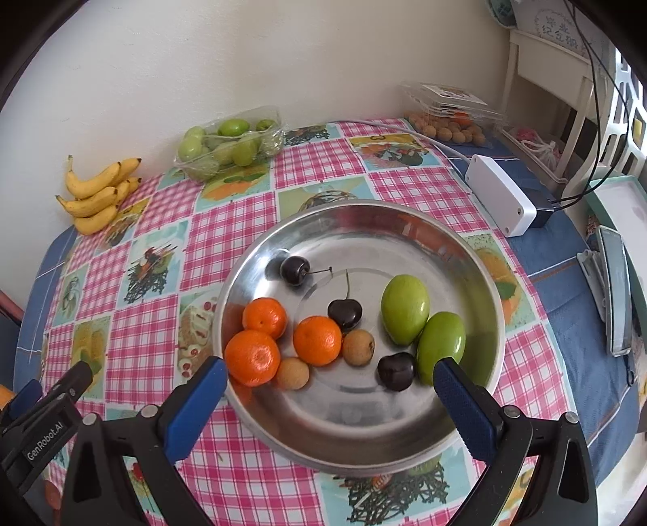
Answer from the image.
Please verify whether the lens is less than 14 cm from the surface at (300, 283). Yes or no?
no
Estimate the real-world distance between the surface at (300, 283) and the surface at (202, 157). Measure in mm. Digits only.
256
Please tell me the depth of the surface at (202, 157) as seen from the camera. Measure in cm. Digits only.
29.7
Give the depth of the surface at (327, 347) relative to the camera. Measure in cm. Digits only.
17.0
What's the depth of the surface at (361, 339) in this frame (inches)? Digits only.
6.9
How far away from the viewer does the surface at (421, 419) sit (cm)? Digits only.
15.7
